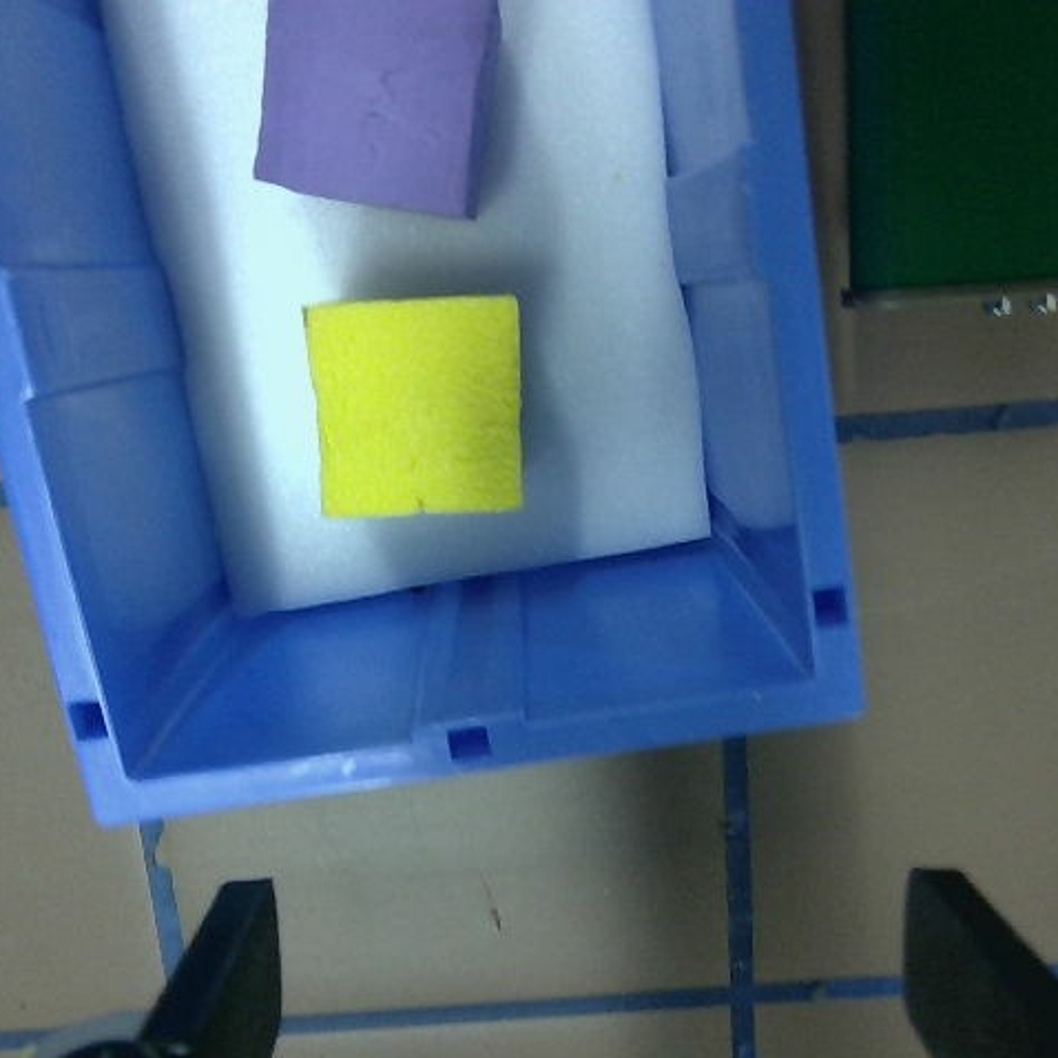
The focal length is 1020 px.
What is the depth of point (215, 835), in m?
0.439
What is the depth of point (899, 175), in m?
0.311
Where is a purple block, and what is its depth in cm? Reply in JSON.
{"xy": [377, 100], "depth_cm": 30.0}
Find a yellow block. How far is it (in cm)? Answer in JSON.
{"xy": [417, 406], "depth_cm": 30.5}
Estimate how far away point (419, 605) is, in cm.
37.2
